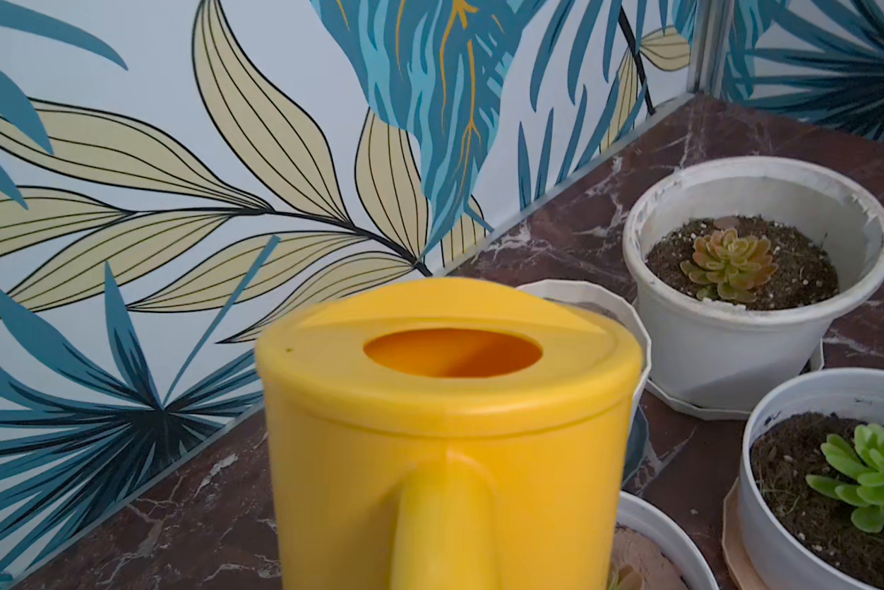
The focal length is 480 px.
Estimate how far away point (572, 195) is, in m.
0.648
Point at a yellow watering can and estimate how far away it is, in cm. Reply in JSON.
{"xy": [452, 393], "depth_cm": 8.3}
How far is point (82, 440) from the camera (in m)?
0.496
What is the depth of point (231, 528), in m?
0.478
